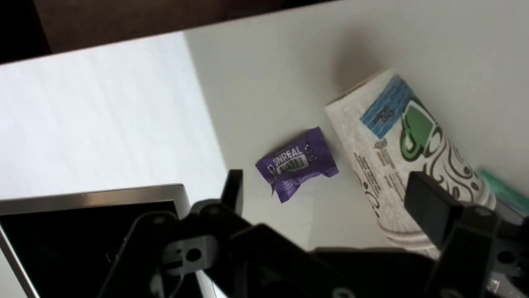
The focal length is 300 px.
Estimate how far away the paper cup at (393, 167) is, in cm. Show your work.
Real size ~ 6.6 cm
Opposite edges: (362, 187), (443, 136)
Size in pixels = sqrt((443 - 362)**2 + (187 - 136)**2) = 96 px
Depth = focal length * real size / size in pixels = 300 * 6.6 / 96 = 20.6 cm
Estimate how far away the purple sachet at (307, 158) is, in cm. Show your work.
Real size ~ 6.9 cm
Opposite edges: (267, 181), (329, 147)
Size in pixels = sqrt((329 - 267)**2 + (181 - 147)**2) = 71 px
Depth = focal length * real size / size in pixels = 300 * 6.9 / 71 = 29.2 cm
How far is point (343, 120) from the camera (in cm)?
22.2
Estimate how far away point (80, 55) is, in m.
0.298
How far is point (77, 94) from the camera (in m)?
0.313
